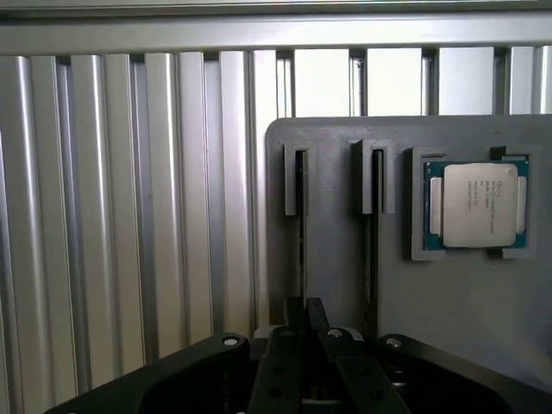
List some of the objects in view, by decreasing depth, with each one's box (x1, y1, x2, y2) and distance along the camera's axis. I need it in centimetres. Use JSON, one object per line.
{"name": "gray plastic tray", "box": [267, 116, 552, 390], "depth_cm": 18.4}
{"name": "silver CPU processor", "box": [430, 163, 526, 248], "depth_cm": 16.6}

